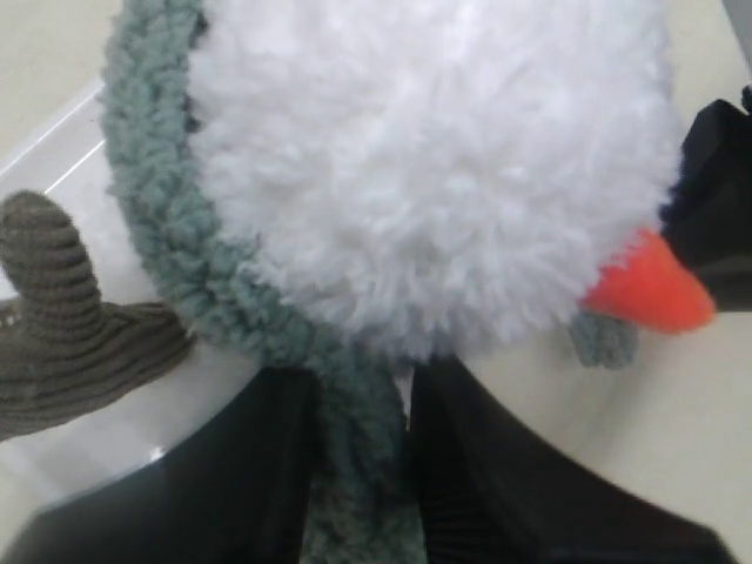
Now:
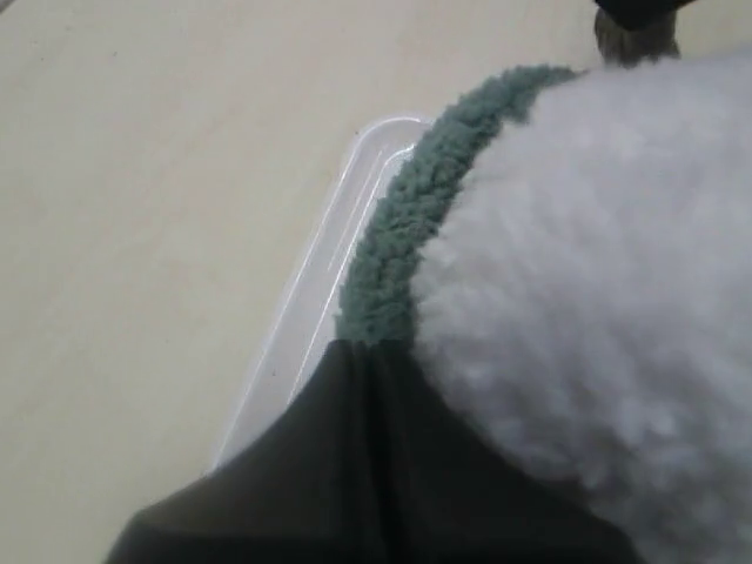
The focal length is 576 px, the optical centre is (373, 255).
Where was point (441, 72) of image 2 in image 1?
out of view
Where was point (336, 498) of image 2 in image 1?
on the gripper
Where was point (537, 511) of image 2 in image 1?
on the gripper
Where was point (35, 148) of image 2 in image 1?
out of view
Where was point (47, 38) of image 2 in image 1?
out of view
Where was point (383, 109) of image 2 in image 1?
out of view
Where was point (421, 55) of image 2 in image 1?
out of view
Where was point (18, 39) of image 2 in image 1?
out of view
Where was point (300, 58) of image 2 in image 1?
out of view
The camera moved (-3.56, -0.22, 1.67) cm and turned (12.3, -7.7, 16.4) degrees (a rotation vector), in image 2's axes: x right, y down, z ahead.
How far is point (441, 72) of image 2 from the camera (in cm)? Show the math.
In image 1: out of view, so can't triangulate
Estimated depth ≈ 31.2 cm
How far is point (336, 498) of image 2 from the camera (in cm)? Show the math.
In image 1: it moves with the camera, so can't triangulate
Estimated depth ≈ 6.1 cm
